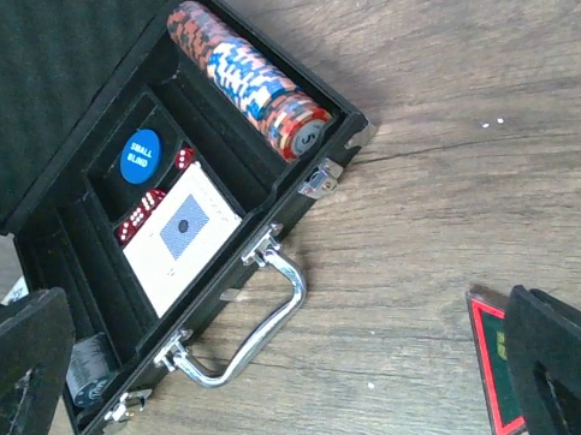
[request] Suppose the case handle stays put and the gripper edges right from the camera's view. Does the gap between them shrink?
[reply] no
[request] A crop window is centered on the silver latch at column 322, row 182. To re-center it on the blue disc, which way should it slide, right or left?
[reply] left
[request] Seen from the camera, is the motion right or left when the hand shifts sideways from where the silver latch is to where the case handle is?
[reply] left
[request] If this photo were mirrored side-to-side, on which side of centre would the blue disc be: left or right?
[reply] right
